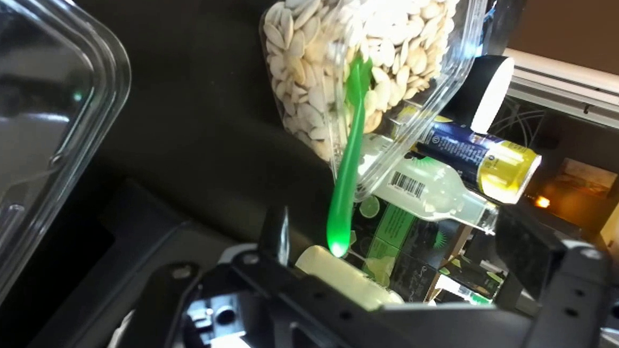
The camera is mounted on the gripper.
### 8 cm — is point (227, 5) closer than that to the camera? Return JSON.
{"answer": false}

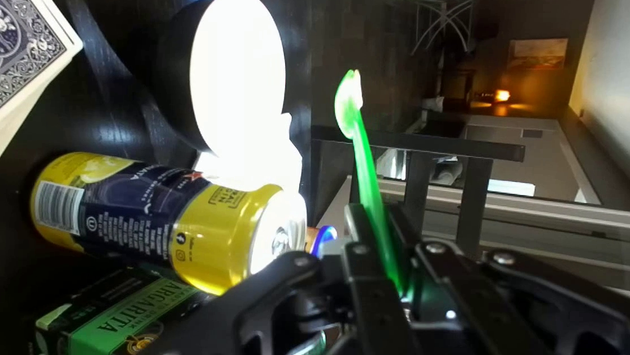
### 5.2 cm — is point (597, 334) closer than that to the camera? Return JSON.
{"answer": false}

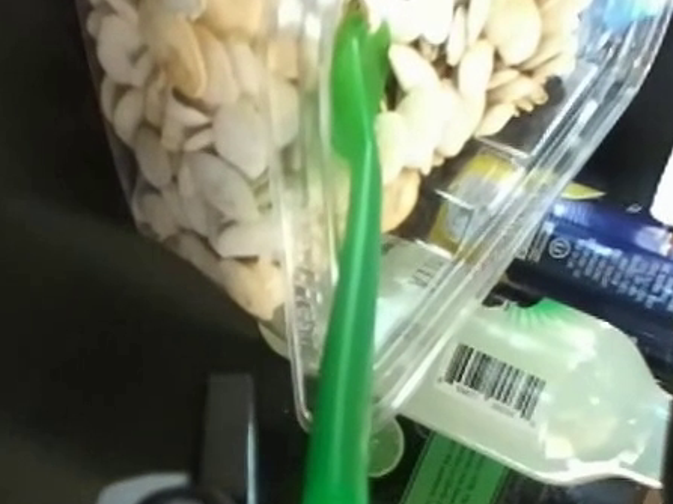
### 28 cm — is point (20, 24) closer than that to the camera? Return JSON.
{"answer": true}

